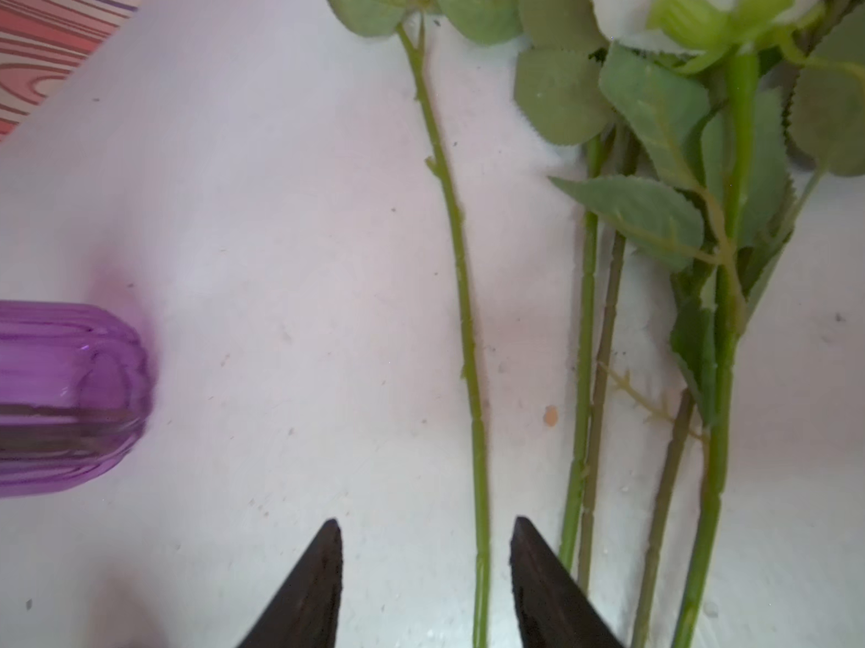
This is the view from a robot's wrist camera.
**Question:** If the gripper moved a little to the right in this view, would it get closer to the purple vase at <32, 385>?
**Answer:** no

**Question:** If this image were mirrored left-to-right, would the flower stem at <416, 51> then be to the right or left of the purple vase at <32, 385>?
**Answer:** left

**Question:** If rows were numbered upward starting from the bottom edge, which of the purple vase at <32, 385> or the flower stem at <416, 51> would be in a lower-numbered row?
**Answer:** the purple vase

